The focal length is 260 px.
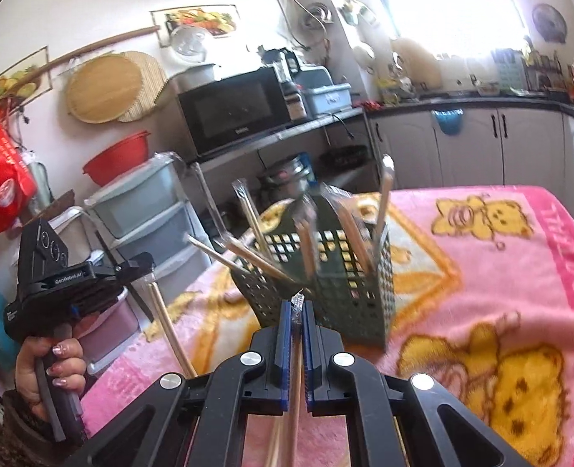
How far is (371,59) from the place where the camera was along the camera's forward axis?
1534 mm

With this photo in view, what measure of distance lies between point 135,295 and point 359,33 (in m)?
2.267

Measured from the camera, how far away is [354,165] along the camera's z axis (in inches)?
58.95

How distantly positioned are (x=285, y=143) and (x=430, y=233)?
129.6cm

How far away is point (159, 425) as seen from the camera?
0.157 feet

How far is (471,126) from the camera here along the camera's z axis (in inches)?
40.43

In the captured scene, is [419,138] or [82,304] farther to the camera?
[419,138]

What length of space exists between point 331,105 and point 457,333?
141.4cm

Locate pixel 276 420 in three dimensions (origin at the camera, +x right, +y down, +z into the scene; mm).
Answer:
(-13, 191, 212)

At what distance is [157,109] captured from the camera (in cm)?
97.3

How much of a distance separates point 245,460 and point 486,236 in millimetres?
466

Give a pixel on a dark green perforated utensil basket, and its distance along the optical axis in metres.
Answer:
(340, 279), 0.227 metres

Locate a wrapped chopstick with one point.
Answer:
[293,410]

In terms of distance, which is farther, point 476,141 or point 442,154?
point 442,154

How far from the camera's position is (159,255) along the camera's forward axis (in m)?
0.824

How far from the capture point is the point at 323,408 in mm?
66

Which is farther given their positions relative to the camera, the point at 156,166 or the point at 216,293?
the point at 156,166

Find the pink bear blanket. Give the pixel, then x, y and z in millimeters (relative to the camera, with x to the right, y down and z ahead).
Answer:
(507, 271), at (305, 49, 254)

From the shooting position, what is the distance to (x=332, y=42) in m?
1.520

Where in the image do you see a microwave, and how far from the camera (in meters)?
[230, 108], 0.845 meters

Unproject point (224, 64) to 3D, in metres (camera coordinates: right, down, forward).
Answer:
(-0.362, -0.960, 1.199)
